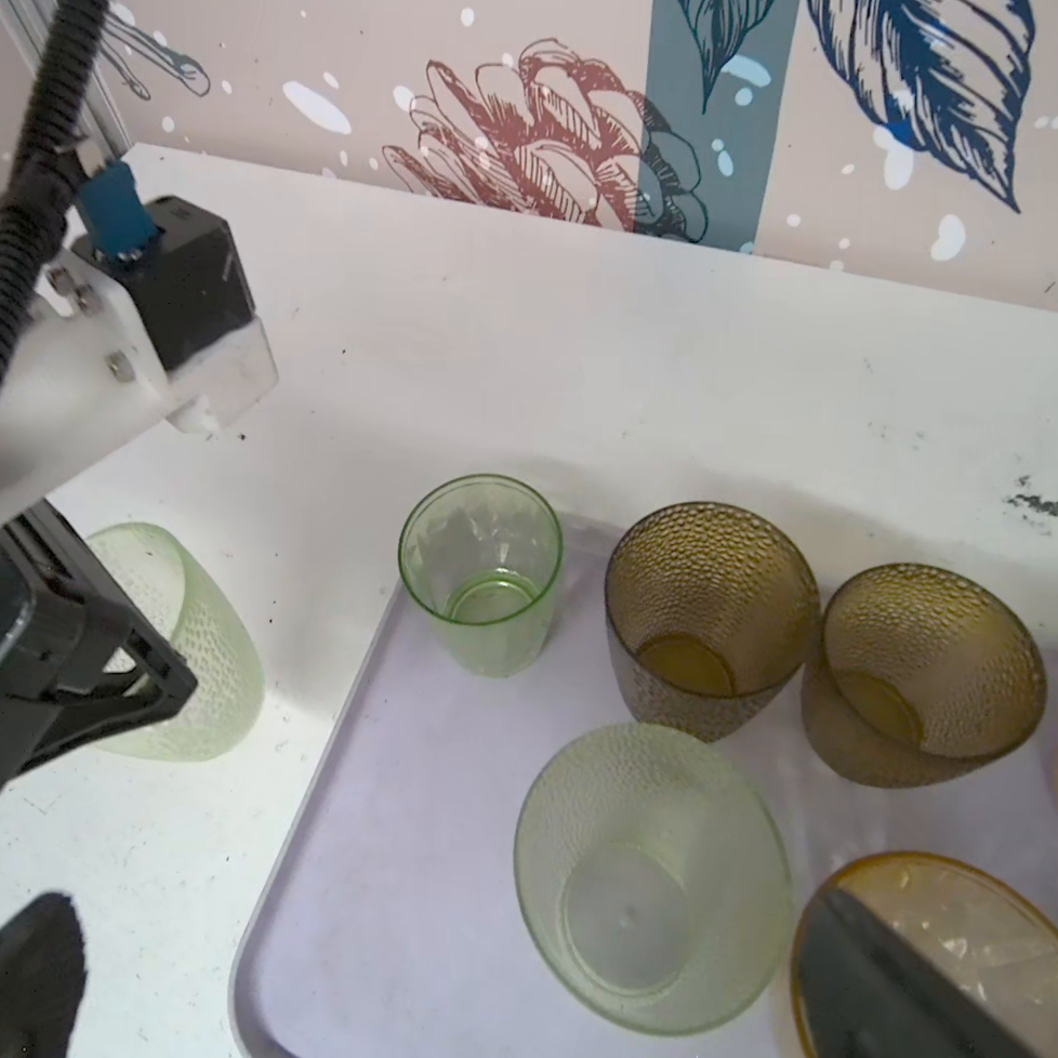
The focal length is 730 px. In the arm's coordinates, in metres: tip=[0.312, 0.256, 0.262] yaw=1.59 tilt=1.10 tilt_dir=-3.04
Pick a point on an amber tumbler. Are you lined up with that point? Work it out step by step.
Amber tumbler: pixel (710, 581)
Going straight down, the gripper lands at: (543, 1024)
Offset right in the picture ≈ 0.091 m
Offset up in the picture ≈ 0.151 m
Picture right, in the arm's axes = (cos(yaw), sin(yaw)) = (cos(1.59), sin(1.59)) = (-0.019, 1.000)
Picture up, in the arm's axes = (-sin(yaw), cos(yaw)) = (-1.000, -0.019)
Move = offset right · picture right + offset up · picture up = 0.091 · (-0.019, 1.000) + 0.151 · (-1.000, -0.019) = (-0.153, 0.088) m
New position = tip + move = (0.312, 0.256) + (-0.153, 0.088) = (0.159, 0.344) m
Length of the move = √((-0.153)² + 0.088²) = 0.177 m
Lined up (within 0.02 m)? 0.177 ≥ 0.02, so no
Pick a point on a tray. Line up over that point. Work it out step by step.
Tray: pixel (399, 1009)
Going straight down, the gripper lands at: (543, 1024)
Offset right in the picture ≈ -0.059 m
Offset up in the picture ≈ 0.006 m
Picture right, in the arm's axes = (cos(yaw), sin(yaw)) = (cos(1.59), sin(1.59)) = (-0.019, 1.000)
Picture up, in the arm's axes = (-sin(yaw), cos(yaw)) = (-1.000, -0.019)
Move = offset right · picture right + offset up · picture up = -0.059 · (-0.019, 1.000) + 0.006 · (-1.000, -0.019) = (-0.005, -0.059) m
New position = tip + move = (0.312, 0.256) + (-0.005, -0.059) = (0.307, 0.197) m
Length of the move = √((-0.005)² + (-0.059)²) = 0.059 m
Lined up already (within 0.02 m)? 0.059 ≥ 0.02, so no
